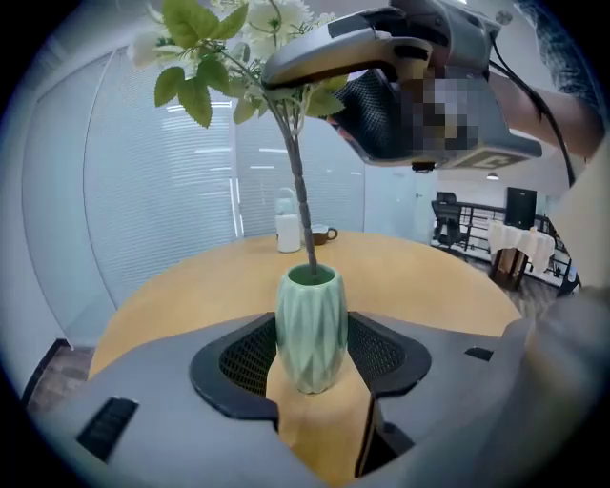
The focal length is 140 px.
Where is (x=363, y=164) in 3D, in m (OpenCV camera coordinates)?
(0.497, -0.699, 1.140)

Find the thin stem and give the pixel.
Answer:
[299, 192]

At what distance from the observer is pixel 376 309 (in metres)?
0.211

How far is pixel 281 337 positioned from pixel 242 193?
34.36 inches

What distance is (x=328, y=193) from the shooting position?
104.9 centimetres

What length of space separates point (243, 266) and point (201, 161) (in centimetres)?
69.9

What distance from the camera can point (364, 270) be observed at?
34.3 cm

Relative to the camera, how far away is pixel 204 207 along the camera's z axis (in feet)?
2.302

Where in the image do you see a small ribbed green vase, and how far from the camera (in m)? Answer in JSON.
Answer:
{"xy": [312, 328], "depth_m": 0.072}

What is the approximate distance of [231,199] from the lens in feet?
2.504

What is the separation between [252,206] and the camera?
2.729ft

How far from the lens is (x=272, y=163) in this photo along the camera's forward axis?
818mm

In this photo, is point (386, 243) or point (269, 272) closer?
point (269, 272)

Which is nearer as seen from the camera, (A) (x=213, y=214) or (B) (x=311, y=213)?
(A) (x=213, y=214)

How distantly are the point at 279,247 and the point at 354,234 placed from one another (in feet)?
1.289

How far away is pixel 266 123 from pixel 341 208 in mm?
819

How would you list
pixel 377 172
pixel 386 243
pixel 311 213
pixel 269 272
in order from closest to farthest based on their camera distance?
pixel 269 272, pixel 386 243, pixel 311 213, pixel 377 172

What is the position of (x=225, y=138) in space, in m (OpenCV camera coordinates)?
(-0.474, -0.602, 0.655)

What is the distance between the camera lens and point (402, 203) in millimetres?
1563
